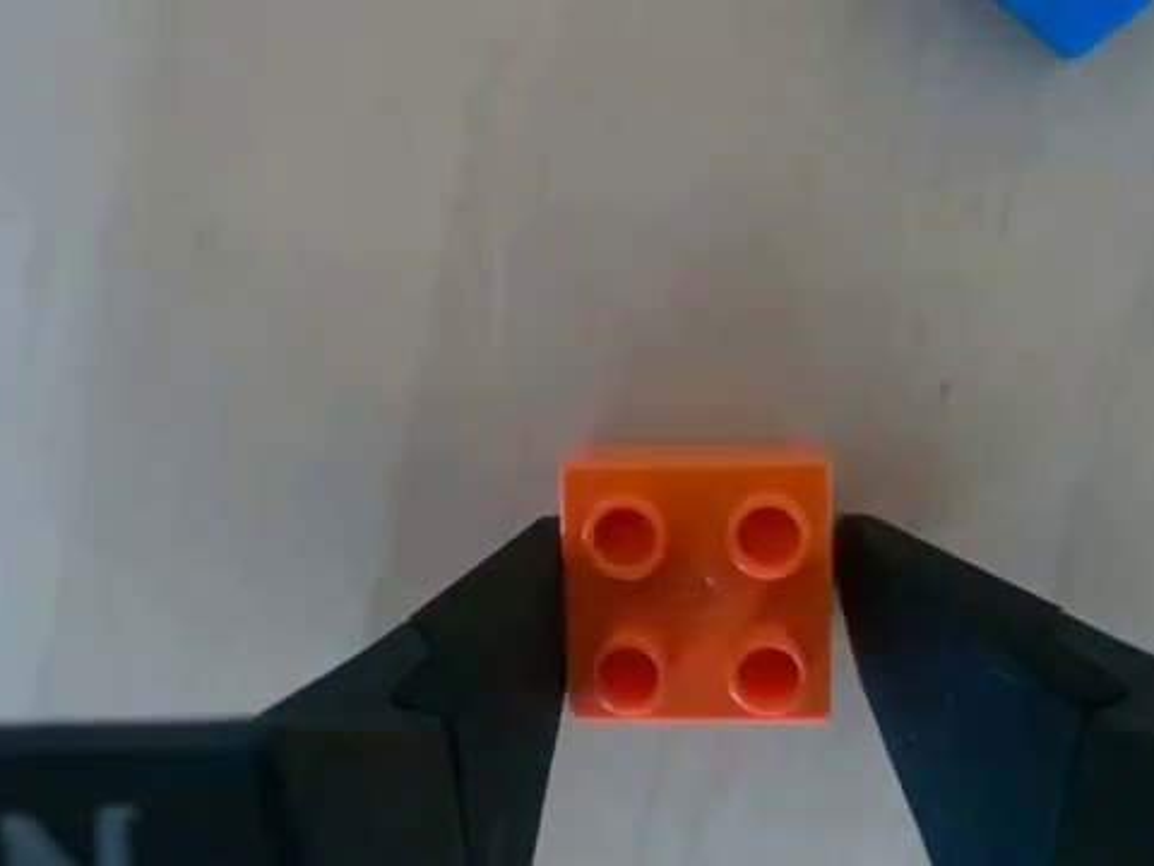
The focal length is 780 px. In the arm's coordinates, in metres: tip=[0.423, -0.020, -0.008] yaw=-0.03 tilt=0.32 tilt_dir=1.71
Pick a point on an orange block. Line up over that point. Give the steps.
Orange block: pixel (700, 619)
Spot straight below the gripper: (705, 565)
Offset right in the image ≈ -0.001 m
Offset up in the image ≈ -0.003 m
Image right, in the arm's axes = (cos(yaw), sin(yaw)) = (cos(-0.03), sin(-0.03)) = (1.000, -0.030)
Image up, in the arm's axes = (-sin(yaw), cos(yaw)) = (0.030, 1.000)
Move = offset right × image right + offset up × image up = -0.001 × (1.000, -0.030) + (-0.003) × (0.030, 1.000) = (-0.001, -0.003) m
New position = tip + move = (0.423, -0.020) + (-0.001, -0.003) = (0.422, -0.023) m
Distance to move = √((-0.001)² + (-0.003)²) = 0.003 m
Lined up to begin with (within 0.02 m)? 0.003 < 0.02, so yes
